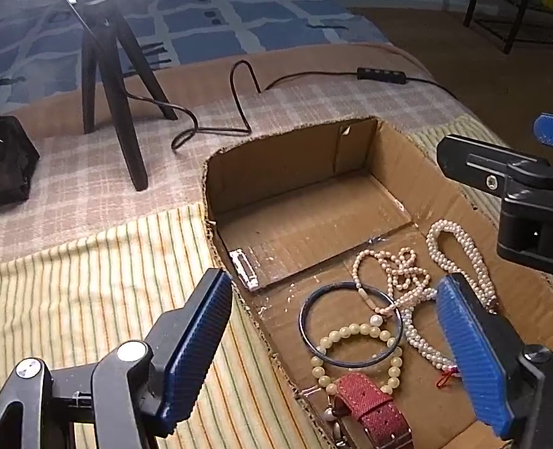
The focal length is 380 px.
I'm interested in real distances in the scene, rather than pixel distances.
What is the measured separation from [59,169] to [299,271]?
275 mm

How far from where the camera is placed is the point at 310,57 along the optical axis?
51.2cm

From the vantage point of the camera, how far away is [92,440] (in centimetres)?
19.7

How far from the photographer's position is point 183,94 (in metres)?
0.442

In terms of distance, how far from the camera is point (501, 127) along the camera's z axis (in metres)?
1.014

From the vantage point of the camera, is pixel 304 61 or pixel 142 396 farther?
pixel 304 61

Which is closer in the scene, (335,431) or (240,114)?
(335,431)

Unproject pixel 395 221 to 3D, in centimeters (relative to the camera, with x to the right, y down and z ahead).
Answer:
(10.0, -0.1, 31.0)

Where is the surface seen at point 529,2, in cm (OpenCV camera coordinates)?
(121.0, -106.4, 129.6)

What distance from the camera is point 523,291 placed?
224mm

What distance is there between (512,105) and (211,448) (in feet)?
4.504

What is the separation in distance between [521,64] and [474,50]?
0.803ft

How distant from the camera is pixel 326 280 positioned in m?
0.278

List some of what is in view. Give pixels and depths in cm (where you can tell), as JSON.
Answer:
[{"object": "thinner pearl strand", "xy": [391, 268]}, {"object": "shallow cardboard box", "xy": [269, 173], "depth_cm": 30.9}, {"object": "striped yellow cloth", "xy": [23, 314], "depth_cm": 24.7}, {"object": "dark blue bangle", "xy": [323, 302]}, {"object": "red-strapped watch", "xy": [378, 424], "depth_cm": 15.9}, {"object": "cream bead bracelet", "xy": [353, 330]}]

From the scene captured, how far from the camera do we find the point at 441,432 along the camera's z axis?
20.1cm

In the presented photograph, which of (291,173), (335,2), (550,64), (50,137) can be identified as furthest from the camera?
(550,64)

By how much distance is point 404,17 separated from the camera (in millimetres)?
1562

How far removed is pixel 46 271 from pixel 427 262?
0.314m
